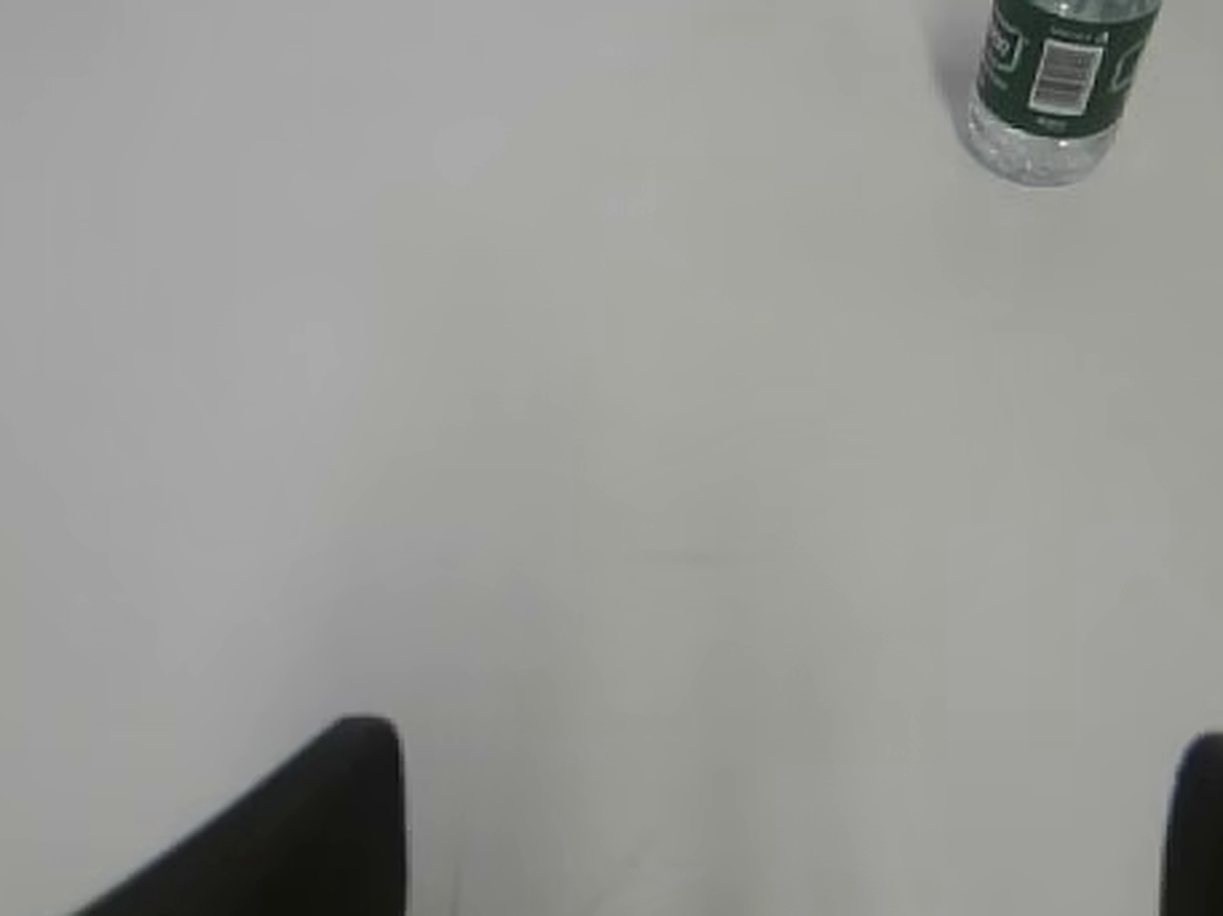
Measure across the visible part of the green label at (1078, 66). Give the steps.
Actual size ≈ 5.6 cm
Edge pixels: (985, 40), (1132, 82)
Apparent size = √((1132 − 985)² + (82 − 40)²) = 153 px
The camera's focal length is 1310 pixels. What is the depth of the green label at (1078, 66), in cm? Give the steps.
Distance = focal length × actual size ÷ apparent size = 1310 × 5.6 ÷ 153 = 47.9 cm
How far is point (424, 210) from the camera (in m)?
0.488
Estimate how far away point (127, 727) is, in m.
0.352
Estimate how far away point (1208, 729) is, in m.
0.374
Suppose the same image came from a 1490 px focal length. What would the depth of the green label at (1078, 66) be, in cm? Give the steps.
Distance = focal length × actual size ÷ apparent size = 1490 × 5.6 ÷ 153 = 54.5 cm
